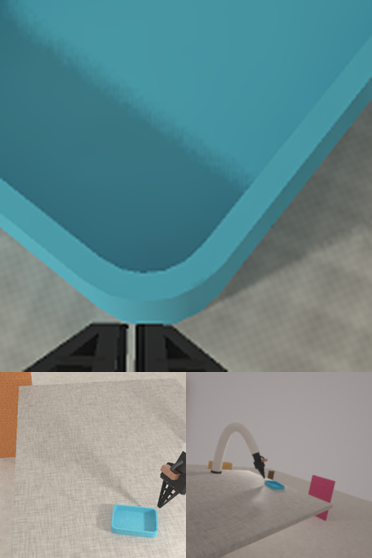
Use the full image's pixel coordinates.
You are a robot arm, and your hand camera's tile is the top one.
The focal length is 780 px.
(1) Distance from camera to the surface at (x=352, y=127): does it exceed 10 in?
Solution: No.
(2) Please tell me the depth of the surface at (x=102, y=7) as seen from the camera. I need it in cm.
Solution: It's roughly 20.7 cm from the lens.
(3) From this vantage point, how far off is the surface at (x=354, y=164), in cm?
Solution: 19.5 cm or so.
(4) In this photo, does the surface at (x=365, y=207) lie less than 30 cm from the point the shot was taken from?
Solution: Yes.
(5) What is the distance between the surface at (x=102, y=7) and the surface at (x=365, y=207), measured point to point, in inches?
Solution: I'd say 3.4 in.
